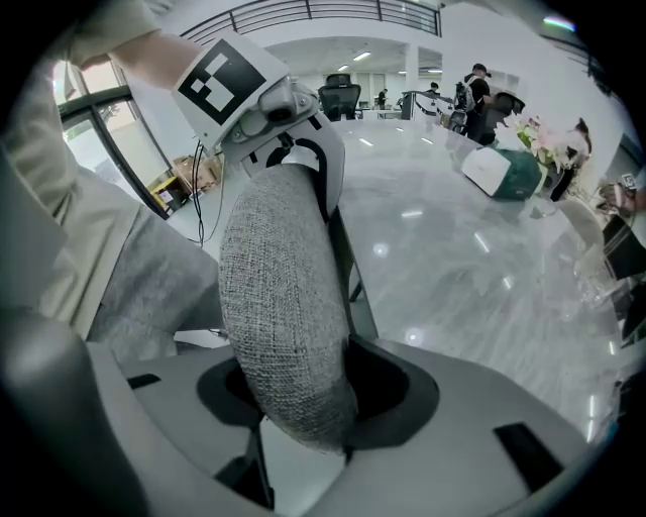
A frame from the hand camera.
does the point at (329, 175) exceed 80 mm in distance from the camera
yep
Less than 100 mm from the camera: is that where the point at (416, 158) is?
nope
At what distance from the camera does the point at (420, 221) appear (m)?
roughly 0.145 m
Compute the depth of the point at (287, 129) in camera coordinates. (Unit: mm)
roughly 113 mm
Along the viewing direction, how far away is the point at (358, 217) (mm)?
roughly 161 mm
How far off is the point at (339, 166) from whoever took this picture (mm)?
roughly 135 mm
